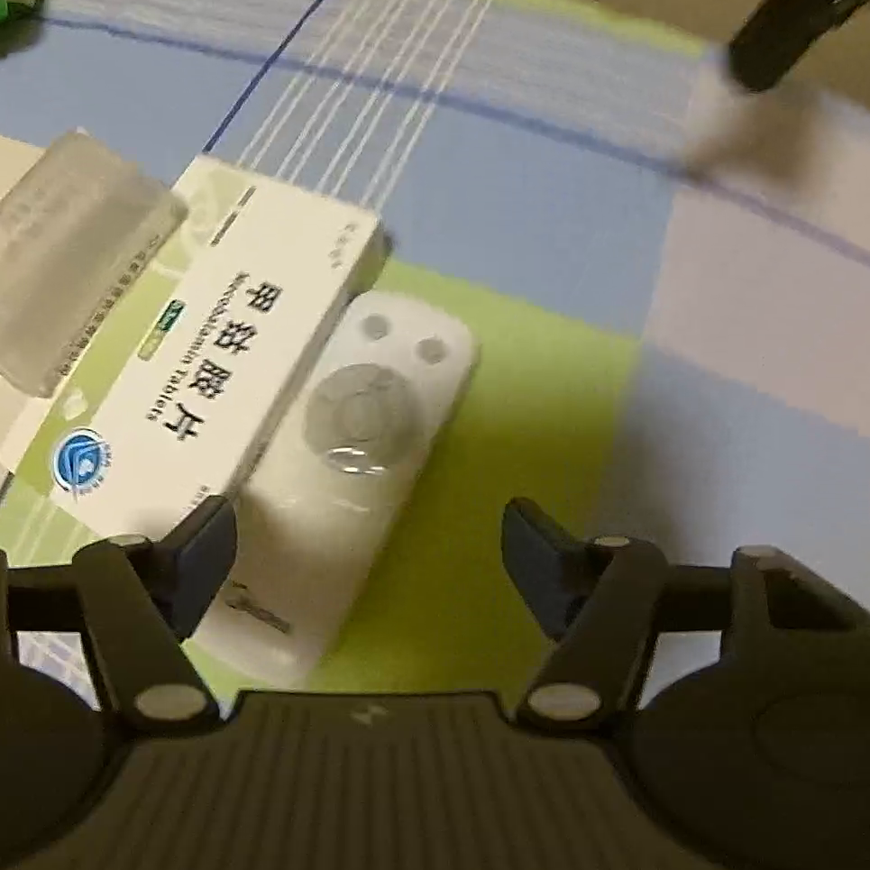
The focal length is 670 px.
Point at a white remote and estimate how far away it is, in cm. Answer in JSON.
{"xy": [325, 494], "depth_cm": 17.1}
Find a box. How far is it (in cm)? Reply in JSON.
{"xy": [164, 416], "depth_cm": 17.4}
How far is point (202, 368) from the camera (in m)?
0.18
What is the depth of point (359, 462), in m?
0.17
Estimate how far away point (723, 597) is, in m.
0.08
